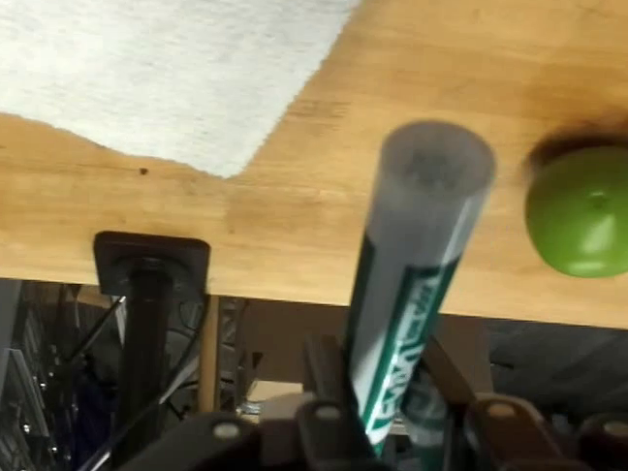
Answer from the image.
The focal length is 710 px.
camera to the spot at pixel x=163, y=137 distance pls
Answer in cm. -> 33.7
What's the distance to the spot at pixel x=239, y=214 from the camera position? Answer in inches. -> 17.1
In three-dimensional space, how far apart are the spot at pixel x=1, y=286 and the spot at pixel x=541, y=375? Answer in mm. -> 2228
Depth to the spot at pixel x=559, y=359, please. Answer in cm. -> 264.8
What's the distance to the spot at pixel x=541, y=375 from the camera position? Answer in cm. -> 282.6
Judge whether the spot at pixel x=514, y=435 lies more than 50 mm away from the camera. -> Yes.
